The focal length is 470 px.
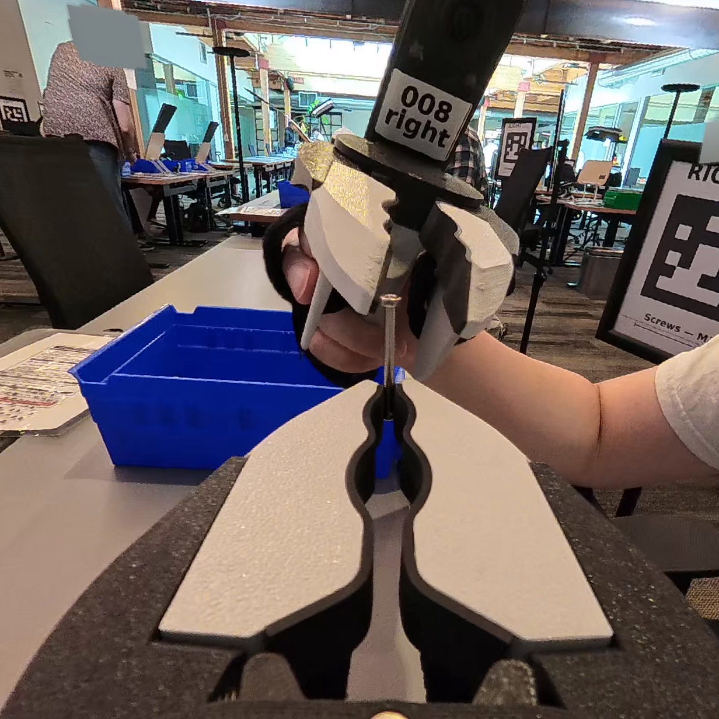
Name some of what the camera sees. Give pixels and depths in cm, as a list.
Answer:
- laminated sheet (9, 387): 60.3 cm
- blue bin (197, 418): 42.4 cm

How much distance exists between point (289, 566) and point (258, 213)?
197.6 centimetres

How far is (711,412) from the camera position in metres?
0.321

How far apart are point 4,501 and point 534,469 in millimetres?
470

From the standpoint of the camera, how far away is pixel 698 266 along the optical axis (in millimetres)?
672

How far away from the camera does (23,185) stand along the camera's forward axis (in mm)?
1144

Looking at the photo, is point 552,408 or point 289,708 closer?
point 289,708

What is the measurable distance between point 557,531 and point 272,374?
563mm

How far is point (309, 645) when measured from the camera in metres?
0.064

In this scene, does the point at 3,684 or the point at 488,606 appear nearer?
the point at 488,606

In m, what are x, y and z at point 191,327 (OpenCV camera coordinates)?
(-0.204, -0.034, 0.607)

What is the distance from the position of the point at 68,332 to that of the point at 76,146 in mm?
832

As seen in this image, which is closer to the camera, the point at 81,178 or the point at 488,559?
the point at 488,559

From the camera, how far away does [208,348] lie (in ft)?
2.009

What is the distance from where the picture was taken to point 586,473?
38.5 cm

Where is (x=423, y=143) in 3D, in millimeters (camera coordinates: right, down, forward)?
(33, -104, 245)

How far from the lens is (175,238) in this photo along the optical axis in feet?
16.995

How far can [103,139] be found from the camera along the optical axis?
3.564 meters
